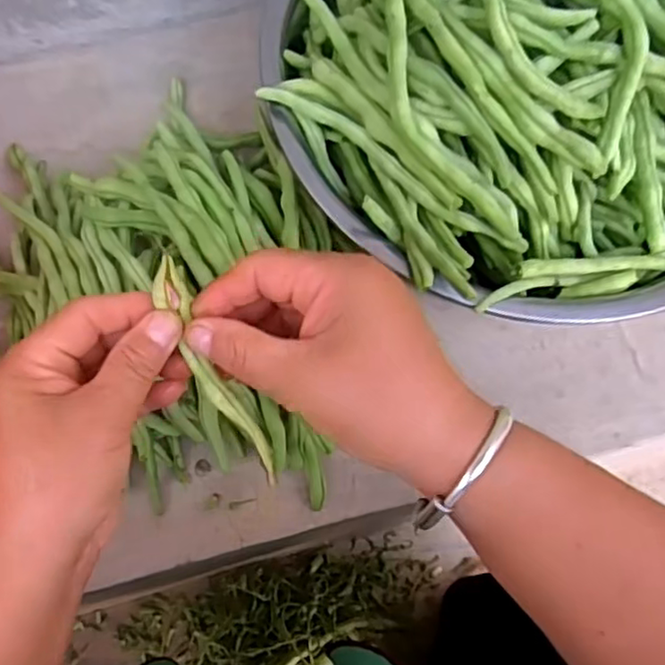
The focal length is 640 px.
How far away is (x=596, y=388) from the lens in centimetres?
52.4

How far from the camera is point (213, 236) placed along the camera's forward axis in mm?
408

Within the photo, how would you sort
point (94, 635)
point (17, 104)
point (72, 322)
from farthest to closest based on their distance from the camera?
point (94, 635), point (17, 104), point (72, 322)

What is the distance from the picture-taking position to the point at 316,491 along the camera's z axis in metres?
0.441

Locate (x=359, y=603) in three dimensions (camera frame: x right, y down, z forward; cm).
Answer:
(2.7, 29.7, 67.7)

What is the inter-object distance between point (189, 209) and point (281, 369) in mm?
194

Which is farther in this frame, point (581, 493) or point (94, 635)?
point (94, 635)

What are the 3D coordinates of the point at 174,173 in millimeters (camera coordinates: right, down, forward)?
(-103, -98, 414)

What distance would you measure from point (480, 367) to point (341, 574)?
1.037 feet

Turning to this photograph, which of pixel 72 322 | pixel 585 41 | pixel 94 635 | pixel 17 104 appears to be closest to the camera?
pixel 72 322

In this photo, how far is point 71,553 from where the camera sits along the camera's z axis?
0.229 m

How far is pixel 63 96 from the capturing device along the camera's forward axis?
1.740ft

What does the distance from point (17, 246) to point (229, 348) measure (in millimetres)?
255

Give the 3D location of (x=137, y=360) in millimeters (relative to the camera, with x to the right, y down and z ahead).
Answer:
(-82, 12, 256)

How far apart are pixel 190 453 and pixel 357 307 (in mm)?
245

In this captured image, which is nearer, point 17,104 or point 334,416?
point 334,416

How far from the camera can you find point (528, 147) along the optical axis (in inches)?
15.42

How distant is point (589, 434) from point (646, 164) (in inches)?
7.46

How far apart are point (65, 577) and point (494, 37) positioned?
1.136 feet

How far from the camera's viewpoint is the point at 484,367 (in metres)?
0.505

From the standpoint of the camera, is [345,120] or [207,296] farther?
[345,120]

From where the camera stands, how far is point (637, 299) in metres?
0.427

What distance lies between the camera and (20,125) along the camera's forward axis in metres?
0.514
